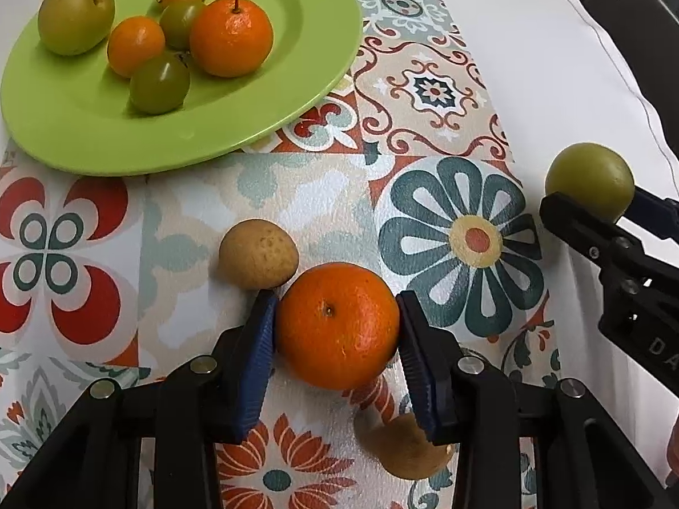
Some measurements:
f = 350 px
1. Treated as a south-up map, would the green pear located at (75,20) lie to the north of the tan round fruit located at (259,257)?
no
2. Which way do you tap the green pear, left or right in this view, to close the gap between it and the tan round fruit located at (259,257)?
right
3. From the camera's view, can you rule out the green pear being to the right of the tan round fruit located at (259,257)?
yes
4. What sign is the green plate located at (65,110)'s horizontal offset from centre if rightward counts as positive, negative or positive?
negative
